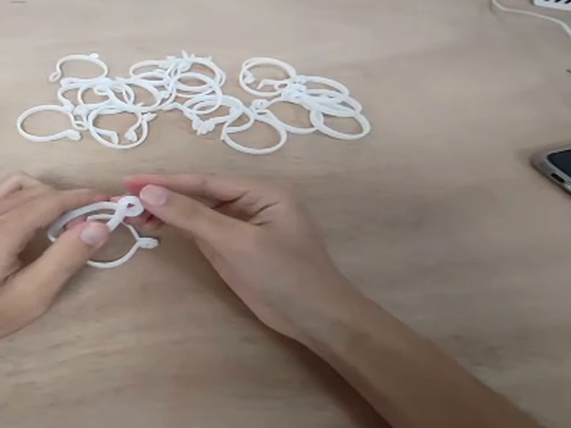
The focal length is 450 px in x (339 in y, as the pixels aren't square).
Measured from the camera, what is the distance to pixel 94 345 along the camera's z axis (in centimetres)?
25.4

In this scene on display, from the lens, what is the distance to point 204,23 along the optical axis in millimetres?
428

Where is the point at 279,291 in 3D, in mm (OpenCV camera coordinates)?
(-5, 44, 235)

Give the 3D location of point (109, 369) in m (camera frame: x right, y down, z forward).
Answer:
(-0.090, 0.110, 0.253)

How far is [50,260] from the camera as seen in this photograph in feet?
0.652

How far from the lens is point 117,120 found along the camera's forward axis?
33.0 cm

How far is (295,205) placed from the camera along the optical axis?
0.260 metres

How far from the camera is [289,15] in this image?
1.539 feet

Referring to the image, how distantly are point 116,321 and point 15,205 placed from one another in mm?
107

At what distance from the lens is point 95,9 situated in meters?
0.392

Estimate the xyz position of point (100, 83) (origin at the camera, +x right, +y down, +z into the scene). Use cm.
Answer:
(-13.5, -13.4, 33.1)

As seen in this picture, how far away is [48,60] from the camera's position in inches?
13.28

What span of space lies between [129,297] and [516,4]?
1.917 feet

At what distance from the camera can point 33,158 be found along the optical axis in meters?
0.289
